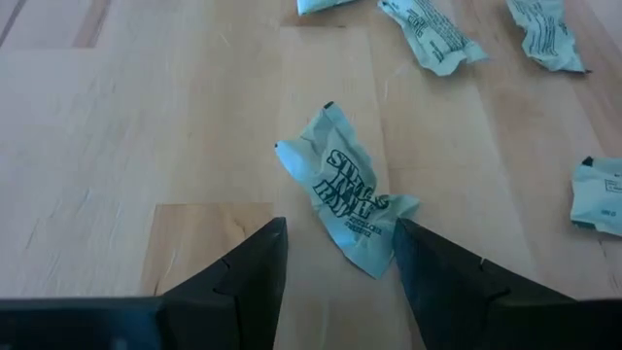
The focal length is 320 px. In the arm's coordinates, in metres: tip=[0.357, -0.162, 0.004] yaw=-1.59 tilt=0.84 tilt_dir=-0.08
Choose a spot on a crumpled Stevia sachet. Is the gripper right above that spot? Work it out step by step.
Crumpled Stevia sachet: pixel (346, 192)
Where the gripper would land: (342, 232)
Gap right in the image ≈ 0.000 m
Gap up in the image ≈ 0.011 m
Image right, in the arm's axes = (cos(yaw), sin(yaw)) = (cos(-1.59), sin(-1.59)) = (-0.019, -1.000)
Image up, in the arm's axes = (-sin(yaw), cos(yaw)) = (1.000, -0.019)
Move = gap right × image right + gap up × image up = 0.000 × (-0.019, -1.000) + 0.011 × (1.000, -0.019) = (0.011, 0.000) m
Target = tip + move = (0.357, -0.162) + (0.011, 0.000) = (0.368, -0.162) m
Length of the move = √(0.011² + 0.000²) = 0.011 m
Lined up (within 0.02 m)? 0.011 < 0.02, so yes
